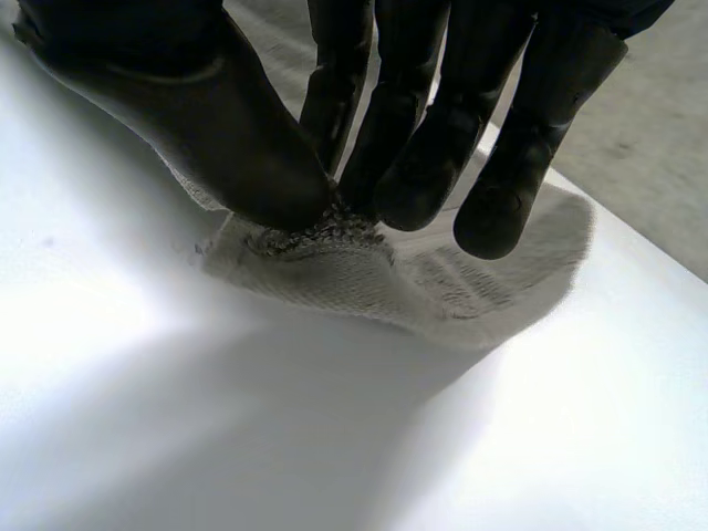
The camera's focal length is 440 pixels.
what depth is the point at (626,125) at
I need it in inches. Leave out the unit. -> 23.2
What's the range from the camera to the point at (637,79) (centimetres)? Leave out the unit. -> 57.3
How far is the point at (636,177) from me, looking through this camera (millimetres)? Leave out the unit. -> 593
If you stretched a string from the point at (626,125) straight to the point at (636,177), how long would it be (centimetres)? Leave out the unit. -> 7.2
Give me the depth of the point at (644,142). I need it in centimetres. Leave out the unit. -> 58.0
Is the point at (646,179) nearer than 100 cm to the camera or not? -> Yep.
